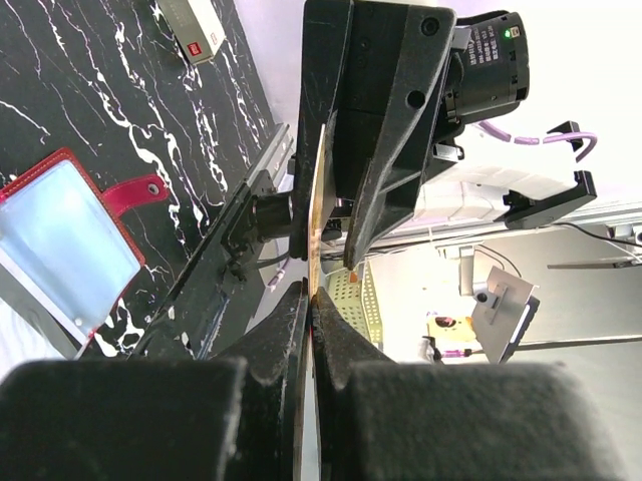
Prompt: Work out how far left or right the red card holder @ (67, 245) is from the claw.
Response: 15.4 centimetres to the left

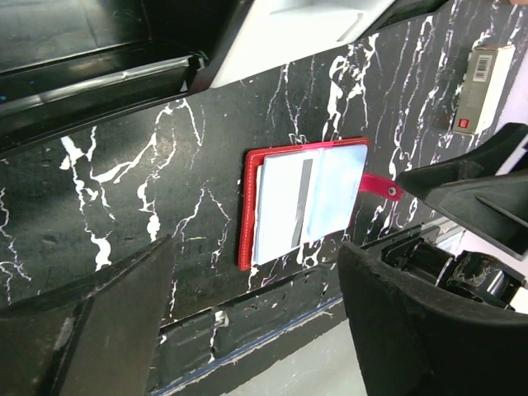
Prompt: Work out how far left or right the red card holder @ (376, 185) is from the claw.
Response: 13.0 centimetres to the right

